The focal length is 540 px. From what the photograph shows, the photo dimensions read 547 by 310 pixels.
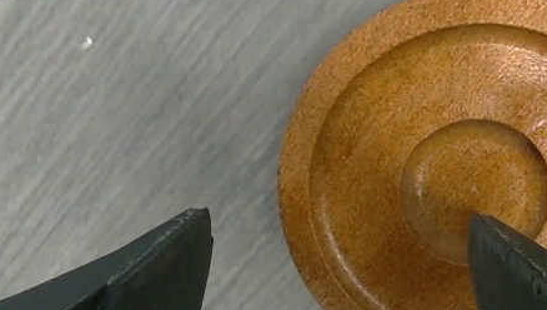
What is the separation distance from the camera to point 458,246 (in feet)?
0.479

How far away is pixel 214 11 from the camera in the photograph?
16.1cm

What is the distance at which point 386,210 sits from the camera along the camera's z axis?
14.9 centimetres

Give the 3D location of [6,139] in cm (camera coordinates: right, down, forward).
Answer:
(-8.6, -0.5, 18.9)

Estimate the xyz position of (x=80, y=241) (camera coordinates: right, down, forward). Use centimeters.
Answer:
(-6.3, 2.9, 18.8)

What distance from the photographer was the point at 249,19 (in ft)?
0.521

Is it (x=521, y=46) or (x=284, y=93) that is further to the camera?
(x=284, y=93)

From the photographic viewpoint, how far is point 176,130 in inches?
6.74

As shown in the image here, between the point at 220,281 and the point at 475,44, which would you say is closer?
the point at 475,44

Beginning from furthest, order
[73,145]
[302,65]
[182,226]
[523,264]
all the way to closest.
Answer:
1. [73,145]
2. [302,65]
3. [182,226]
4. [523,264]

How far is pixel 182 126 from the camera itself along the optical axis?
0.170 metres

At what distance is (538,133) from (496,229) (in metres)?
0.032

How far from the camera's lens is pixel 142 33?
169mm

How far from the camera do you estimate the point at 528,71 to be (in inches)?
5.17

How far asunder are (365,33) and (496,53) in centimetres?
3.4

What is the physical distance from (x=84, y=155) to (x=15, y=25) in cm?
4.6

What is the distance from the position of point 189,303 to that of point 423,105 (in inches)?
3.07

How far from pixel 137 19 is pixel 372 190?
8.7cm

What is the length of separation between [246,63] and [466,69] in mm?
63

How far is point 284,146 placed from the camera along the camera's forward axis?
0.151m

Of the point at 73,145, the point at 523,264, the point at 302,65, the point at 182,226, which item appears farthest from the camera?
the point at 73,145

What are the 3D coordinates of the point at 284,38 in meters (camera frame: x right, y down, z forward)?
(0.003, -0.034, 0.157)

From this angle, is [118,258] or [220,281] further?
[220,281]
